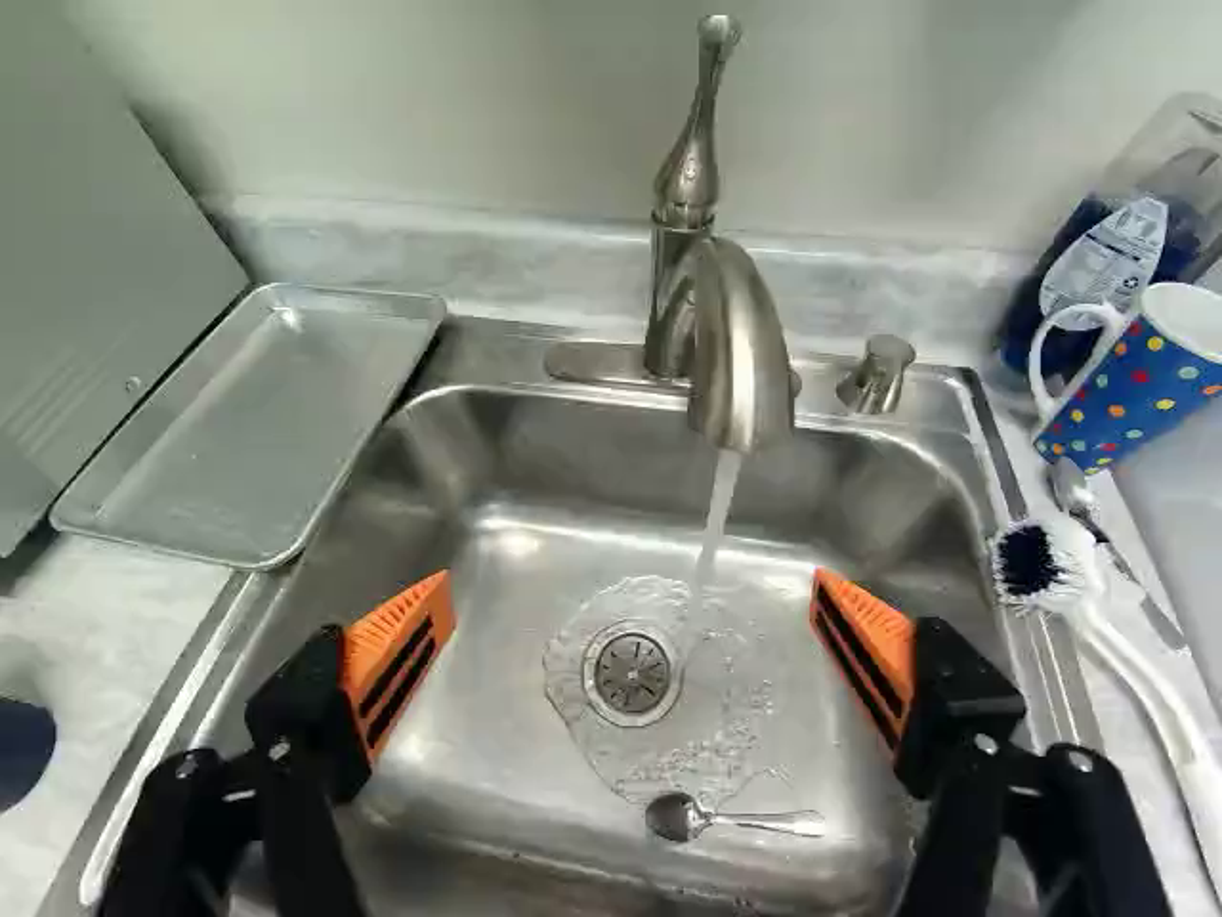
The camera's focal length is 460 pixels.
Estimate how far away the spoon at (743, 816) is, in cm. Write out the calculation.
Physical span ≈ 16.9 cm
Opposite edges: (646, 816), (821, 816)
Span in the image = 821 - 646 = 175 px
Depth = focal length · physical span / span in the image = 460 · 16.9 / 175 = 44.4 cm
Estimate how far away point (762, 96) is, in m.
0.363
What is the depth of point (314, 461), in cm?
42.2
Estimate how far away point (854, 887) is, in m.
0.396
